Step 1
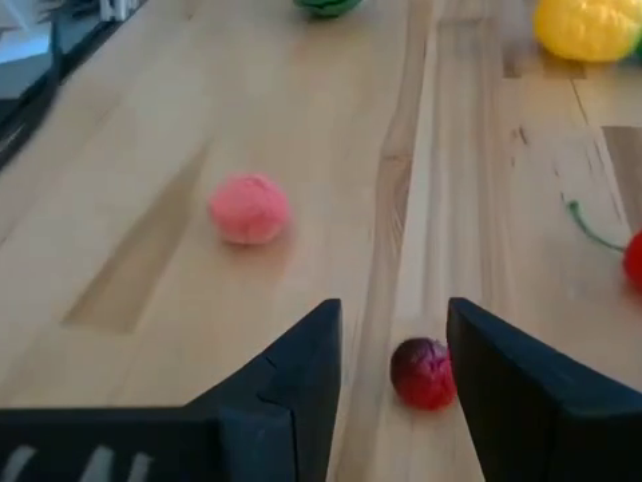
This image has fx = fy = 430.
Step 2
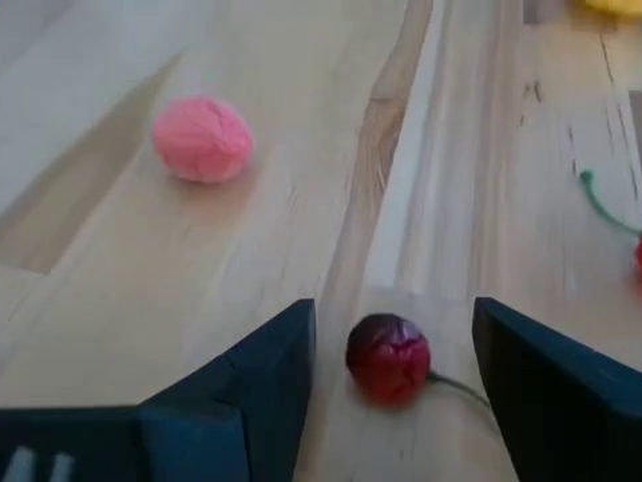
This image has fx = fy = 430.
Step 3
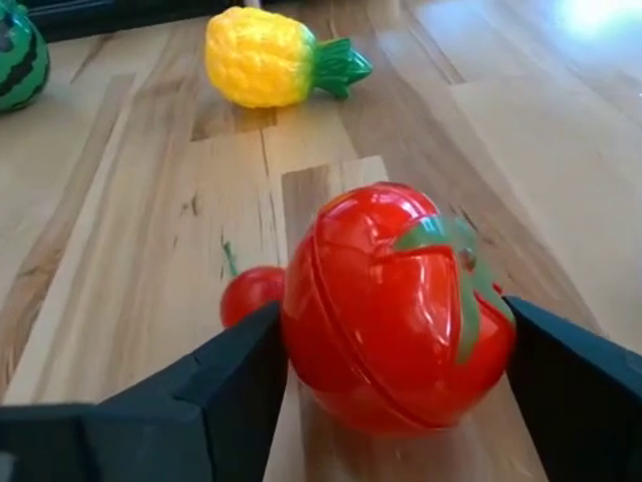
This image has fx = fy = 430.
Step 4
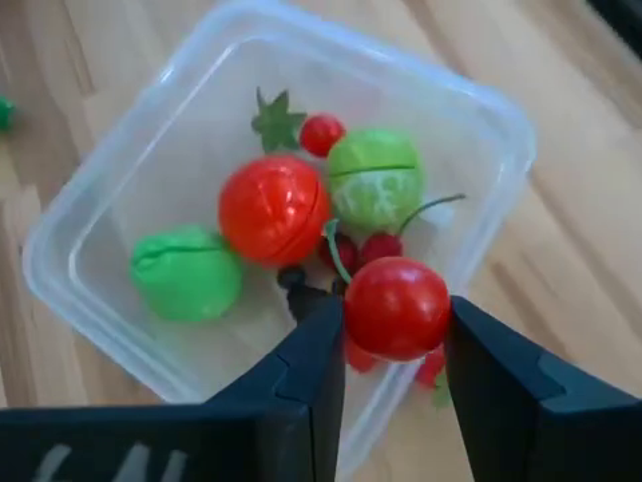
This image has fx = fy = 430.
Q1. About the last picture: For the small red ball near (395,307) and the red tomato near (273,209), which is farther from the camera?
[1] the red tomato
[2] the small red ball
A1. 1

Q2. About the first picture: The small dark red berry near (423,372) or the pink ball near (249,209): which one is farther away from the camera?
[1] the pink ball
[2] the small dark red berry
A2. 1

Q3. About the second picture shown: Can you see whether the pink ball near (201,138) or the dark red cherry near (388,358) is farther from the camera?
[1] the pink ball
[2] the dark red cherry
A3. 1

